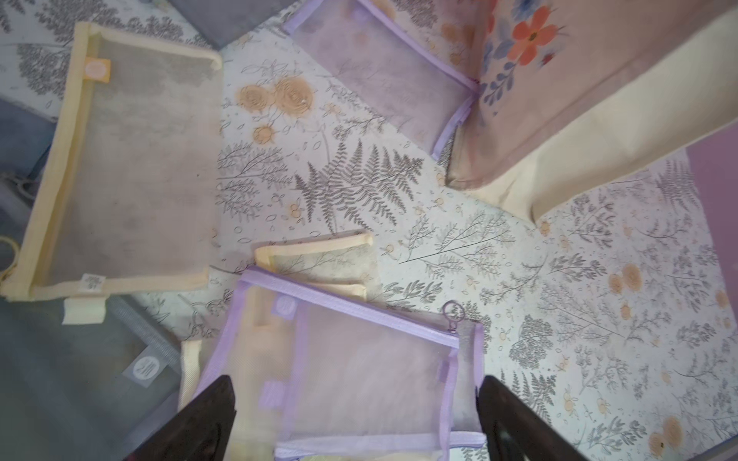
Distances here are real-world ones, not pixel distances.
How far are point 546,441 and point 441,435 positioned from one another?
246mm

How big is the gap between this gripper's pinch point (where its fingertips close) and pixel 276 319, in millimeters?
161

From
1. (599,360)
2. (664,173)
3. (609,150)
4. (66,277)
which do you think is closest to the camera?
(66,277)

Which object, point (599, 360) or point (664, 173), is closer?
point (599, 360)

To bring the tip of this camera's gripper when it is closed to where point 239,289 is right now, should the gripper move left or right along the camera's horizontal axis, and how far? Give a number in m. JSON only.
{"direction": "left", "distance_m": 0.102}

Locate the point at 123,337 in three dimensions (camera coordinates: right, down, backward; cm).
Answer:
(-18.8, 7.3, -20.5)

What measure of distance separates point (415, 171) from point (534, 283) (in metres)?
0.205

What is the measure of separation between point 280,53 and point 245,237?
19.8cm

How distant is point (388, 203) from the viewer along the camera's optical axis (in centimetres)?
29.4

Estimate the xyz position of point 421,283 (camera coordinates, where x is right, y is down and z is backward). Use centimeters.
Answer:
(6.8, 4.7, -28.8)

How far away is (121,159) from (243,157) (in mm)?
98

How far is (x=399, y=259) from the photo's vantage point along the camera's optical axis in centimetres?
28.6

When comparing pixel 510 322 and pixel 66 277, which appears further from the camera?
pixel 510 322

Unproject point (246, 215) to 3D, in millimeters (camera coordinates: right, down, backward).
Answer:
(-110, -21, -249)

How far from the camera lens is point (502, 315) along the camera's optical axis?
310 mm

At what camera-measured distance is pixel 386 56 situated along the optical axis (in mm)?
328

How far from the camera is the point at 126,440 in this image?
0.640 feet

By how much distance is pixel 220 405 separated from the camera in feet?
0.272

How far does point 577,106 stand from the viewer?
0.200 meters

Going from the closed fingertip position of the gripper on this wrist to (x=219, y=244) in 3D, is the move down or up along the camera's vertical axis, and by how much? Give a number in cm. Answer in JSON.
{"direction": "up", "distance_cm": 4.5}

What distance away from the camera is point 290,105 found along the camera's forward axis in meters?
0.282

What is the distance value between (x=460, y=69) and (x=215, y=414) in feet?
1.415

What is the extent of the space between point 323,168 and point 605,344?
430 mm

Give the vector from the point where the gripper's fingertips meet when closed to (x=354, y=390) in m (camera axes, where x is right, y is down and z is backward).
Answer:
(-0.005, 0.086, -0.152)

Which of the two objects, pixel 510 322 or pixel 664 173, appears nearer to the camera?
pixel 510 322

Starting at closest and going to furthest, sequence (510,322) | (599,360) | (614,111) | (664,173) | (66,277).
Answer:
1. (66,277)
2. (614,111)
3. (510,322)
4. (599,360)
5. (664,173)

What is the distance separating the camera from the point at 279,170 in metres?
0.266
